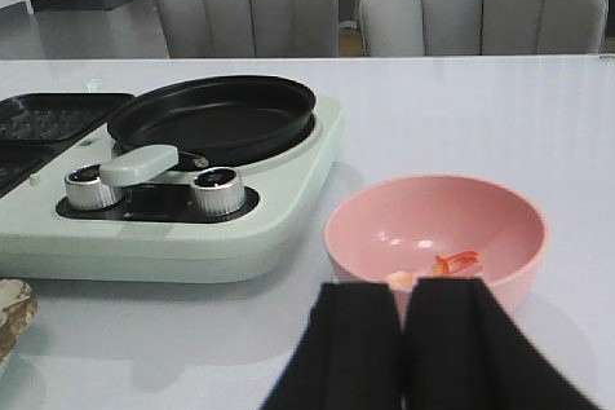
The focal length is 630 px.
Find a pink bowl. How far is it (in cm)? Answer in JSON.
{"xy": [433, 233], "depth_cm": 43.2}
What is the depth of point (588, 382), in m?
0.341
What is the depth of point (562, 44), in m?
1.226
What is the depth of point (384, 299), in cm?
10.7
